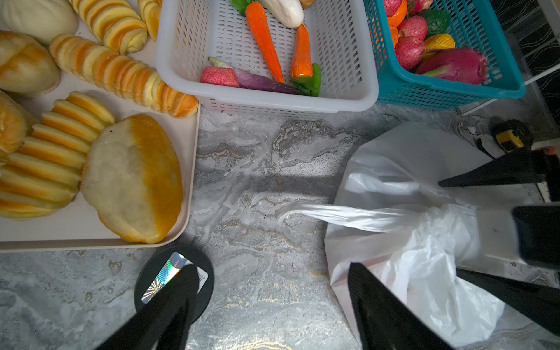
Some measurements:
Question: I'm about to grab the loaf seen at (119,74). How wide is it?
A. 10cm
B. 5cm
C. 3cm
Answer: B

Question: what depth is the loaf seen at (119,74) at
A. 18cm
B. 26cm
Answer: B

